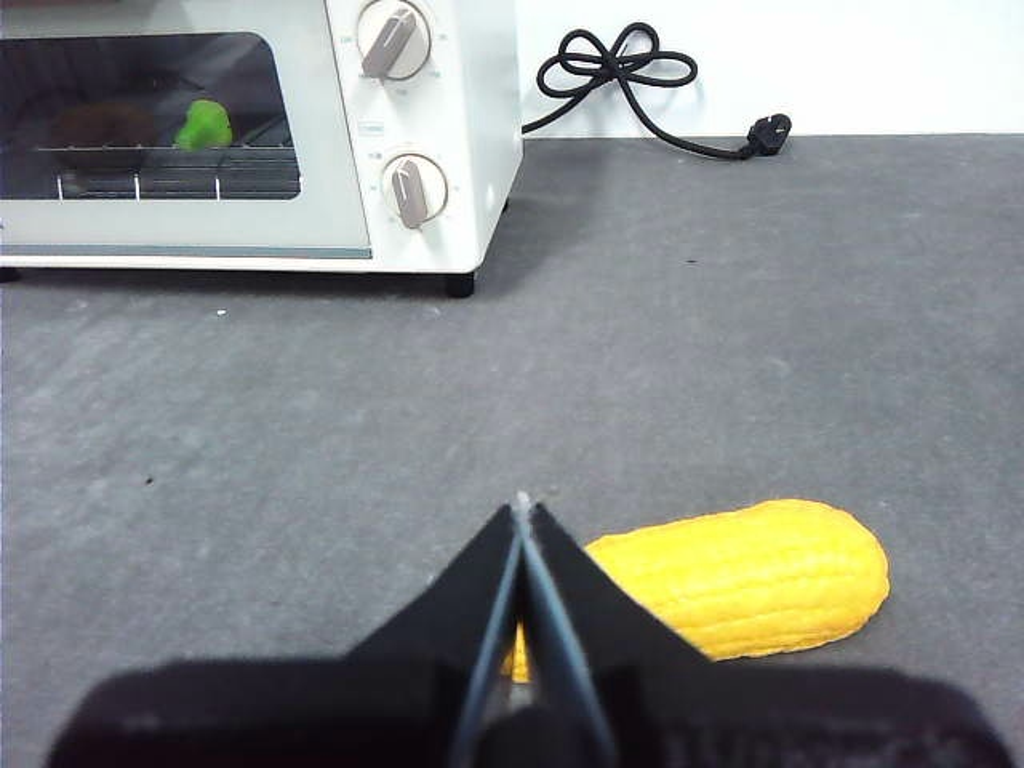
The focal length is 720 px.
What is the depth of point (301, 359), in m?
0.401
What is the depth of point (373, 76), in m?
0.353
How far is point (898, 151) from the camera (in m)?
0.654
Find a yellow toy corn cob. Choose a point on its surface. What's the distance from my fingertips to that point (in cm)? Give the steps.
Where the fingertips would meet: pixel (524, 520), depth ≈ 13.4 cm
Yellow toy corn cob: pixel (744, 581), depth ≈ 21.7 cm
Forward = object depth - fingertip depth = 21.7 - 13.4 = 8.3 cm
Right of the fingertips ≈ 6.6 cm
Down from the fingertips ≈ 3.4 cm
Total distance = √(forward² + right² + down²) = √(8.3² + 6.6² + 3.4²) = 11.1 cm
